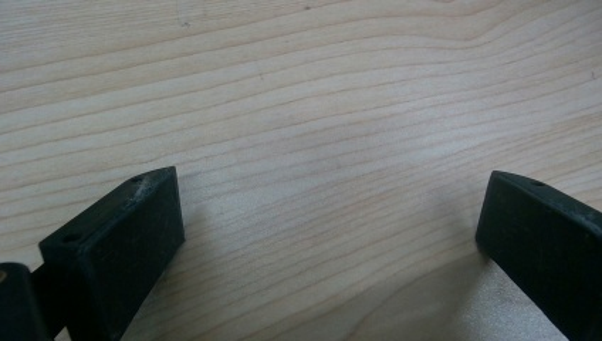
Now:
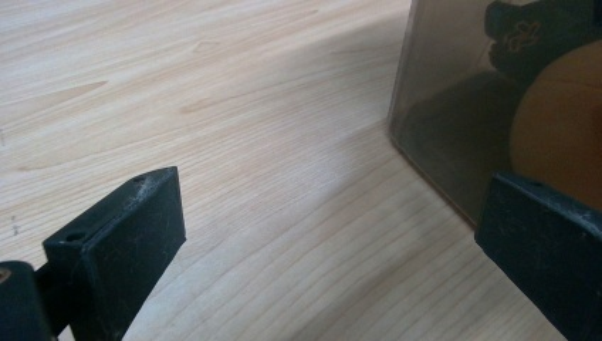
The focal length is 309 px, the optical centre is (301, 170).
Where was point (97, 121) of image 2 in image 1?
out of view
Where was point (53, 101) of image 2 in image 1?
out of view
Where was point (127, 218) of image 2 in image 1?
on the gripper
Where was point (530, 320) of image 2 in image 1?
out of view
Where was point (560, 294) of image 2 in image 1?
on the gripper
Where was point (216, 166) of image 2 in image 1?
out of view
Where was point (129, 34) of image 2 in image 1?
out of view
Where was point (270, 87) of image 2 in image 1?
out of view
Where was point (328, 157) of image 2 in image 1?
out of view
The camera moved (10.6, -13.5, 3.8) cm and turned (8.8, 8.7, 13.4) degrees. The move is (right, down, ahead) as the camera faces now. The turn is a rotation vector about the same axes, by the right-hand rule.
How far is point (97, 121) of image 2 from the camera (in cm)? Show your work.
Same point in image 1: out of view, so can't triangulate
Depth ≈ 18.9 cm
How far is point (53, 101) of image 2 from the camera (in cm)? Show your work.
Same point in image 1: out of view, so can't triangulate
Depth ≈ 19.8 cm
